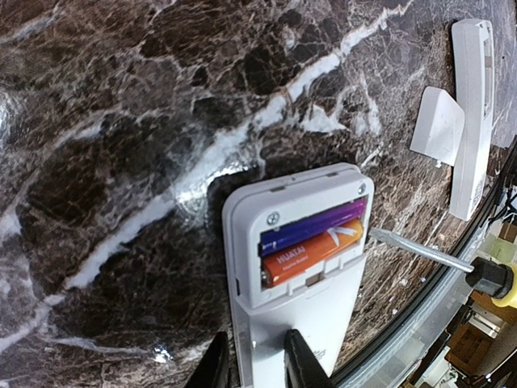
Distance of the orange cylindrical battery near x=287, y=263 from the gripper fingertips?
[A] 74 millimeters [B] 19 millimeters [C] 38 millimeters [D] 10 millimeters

[C] 38 millimeters

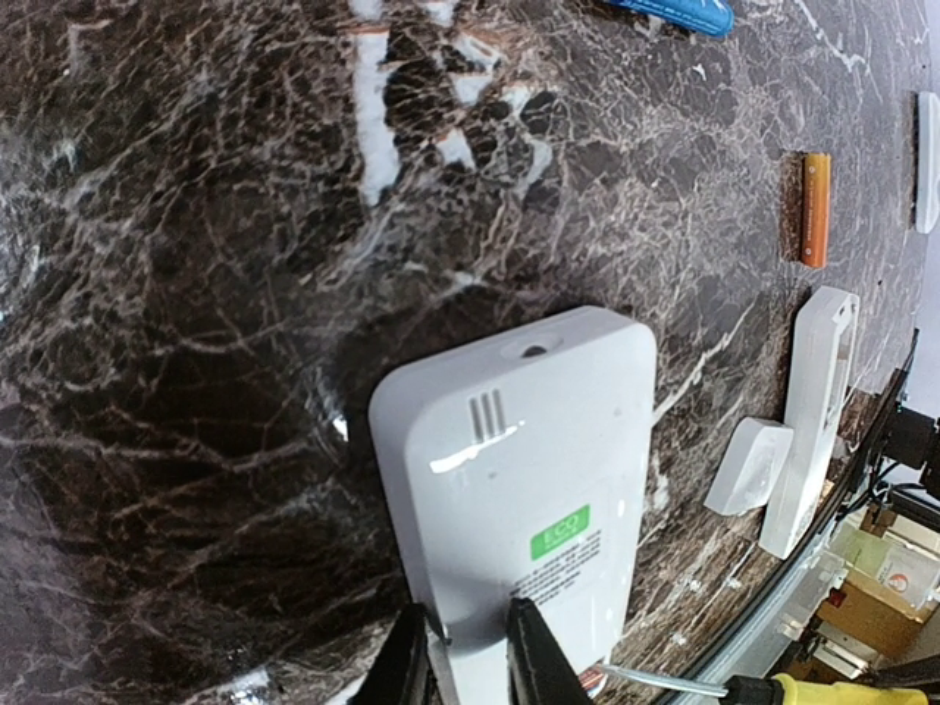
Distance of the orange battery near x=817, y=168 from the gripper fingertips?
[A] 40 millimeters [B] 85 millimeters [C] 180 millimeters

[C] 180 millimeters

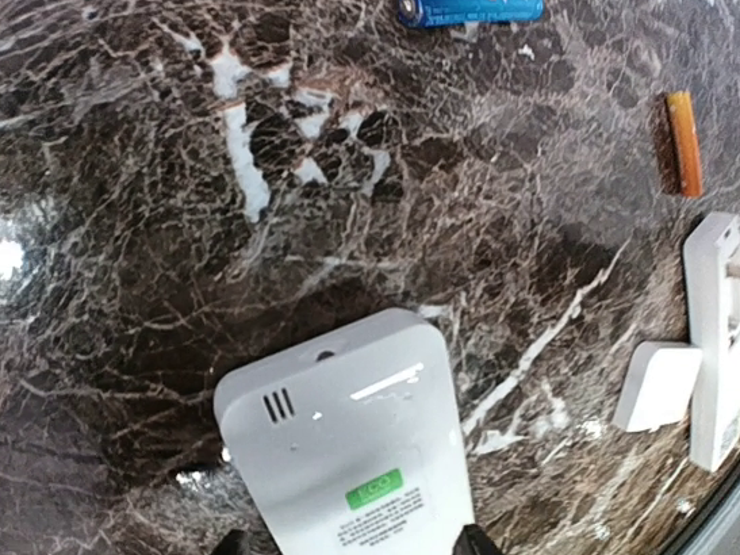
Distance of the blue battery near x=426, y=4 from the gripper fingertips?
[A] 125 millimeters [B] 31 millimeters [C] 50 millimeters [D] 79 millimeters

[A] 125 millimeters

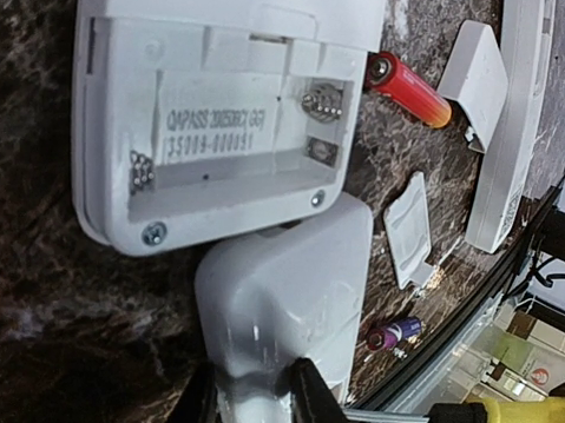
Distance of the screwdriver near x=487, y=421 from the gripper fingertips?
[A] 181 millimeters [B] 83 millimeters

[B] 83 millimeters

